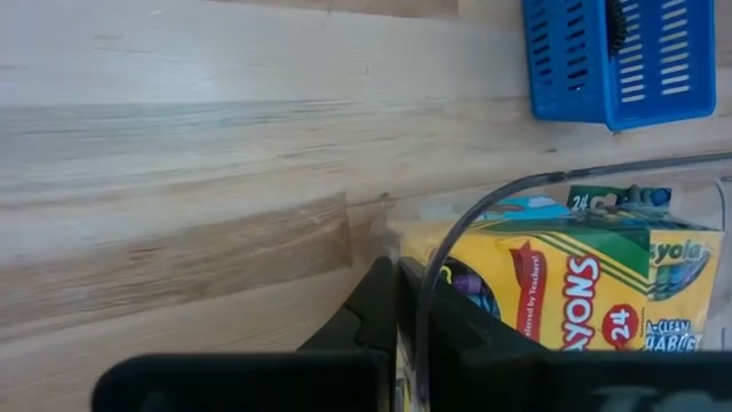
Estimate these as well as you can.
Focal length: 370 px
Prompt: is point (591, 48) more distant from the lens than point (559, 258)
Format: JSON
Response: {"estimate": true}

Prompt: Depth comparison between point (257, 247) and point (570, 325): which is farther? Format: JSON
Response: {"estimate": "point (257, 247)"}

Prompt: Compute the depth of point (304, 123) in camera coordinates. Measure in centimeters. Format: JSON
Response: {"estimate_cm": 18.2}

